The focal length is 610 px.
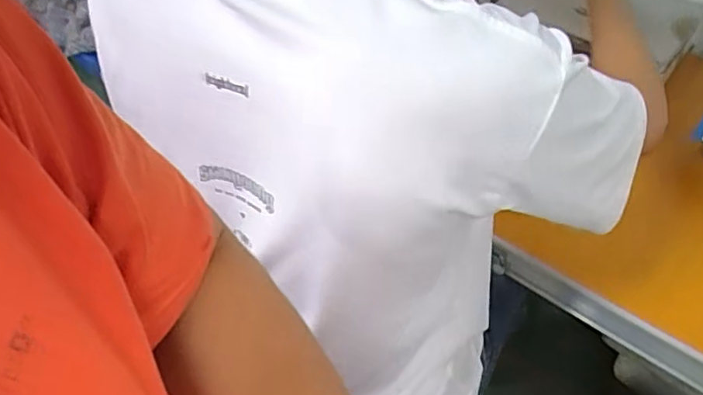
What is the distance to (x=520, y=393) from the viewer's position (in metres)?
1.383

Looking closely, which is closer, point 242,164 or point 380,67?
point 380,67

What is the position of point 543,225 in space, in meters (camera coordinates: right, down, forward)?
(0.241, 0.035, 0.757)

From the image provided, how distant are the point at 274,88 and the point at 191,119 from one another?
93mm

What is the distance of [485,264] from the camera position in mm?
603

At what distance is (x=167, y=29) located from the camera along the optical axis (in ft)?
1.571

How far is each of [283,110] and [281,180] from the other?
0.055m

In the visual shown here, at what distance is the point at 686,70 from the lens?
3.259 ft

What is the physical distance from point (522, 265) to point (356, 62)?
0.461 meters

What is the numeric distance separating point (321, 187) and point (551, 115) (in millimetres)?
169

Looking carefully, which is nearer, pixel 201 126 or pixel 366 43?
pixel 366 43

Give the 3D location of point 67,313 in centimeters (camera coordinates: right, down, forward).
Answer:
(-7.9, 3.2, 17.8)

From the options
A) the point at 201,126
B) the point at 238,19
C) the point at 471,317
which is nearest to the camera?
the point at 238,19

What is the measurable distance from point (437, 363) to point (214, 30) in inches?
16.30

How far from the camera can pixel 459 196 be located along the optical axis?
0.431 metres

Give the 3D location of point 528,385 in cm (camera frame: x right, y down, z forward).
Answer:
(40.0, 42.2, 137.5)

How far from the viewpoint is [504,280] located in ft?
2.741

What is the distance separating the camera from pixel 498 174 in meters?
0.423

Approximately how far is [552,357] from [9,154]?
53.14 inches

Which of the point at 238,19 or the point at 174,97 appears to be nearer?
the point at 238,19

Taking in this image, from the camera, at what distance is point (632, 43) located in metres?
0.742

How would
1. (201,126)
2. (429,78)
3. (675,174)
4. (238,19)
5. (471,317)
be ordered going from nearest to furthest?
(429,78), (238,19), (201,126), (471,317), (675,174)

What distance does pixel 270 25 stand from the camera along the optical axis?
42.1cm
